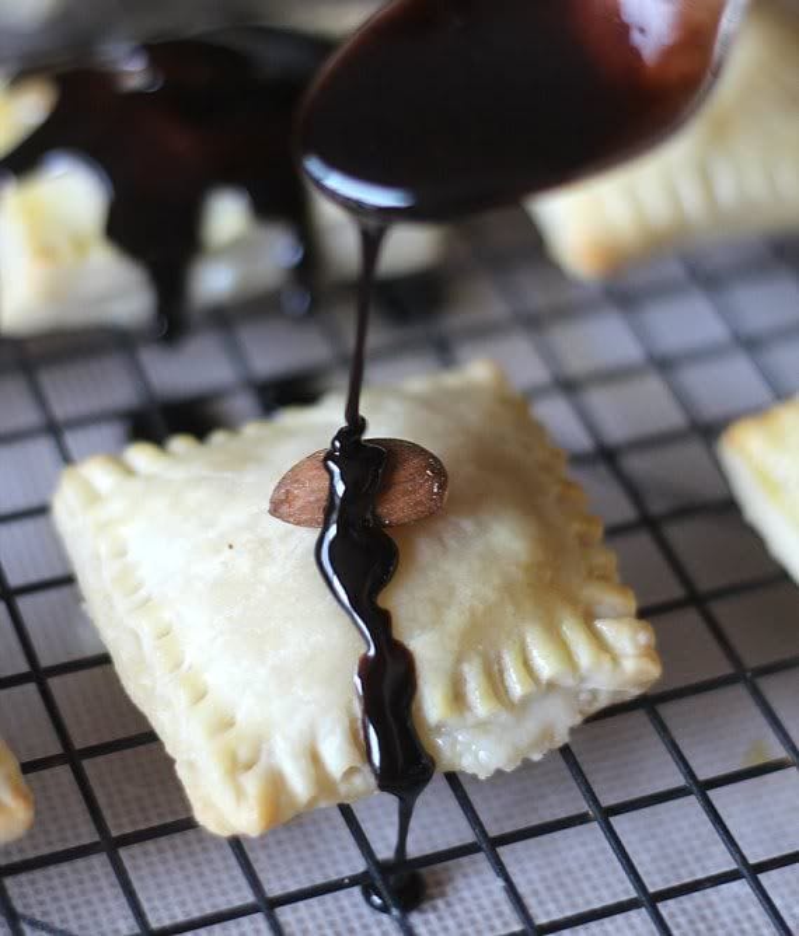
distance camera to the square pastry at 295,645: 27.2 cm
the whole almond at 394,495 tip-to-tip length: 2.3 cm
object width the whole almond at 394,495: 1.1 cm
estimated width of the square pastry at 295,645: 7.0 cm
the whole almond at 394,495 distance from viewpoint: 27.8 cm
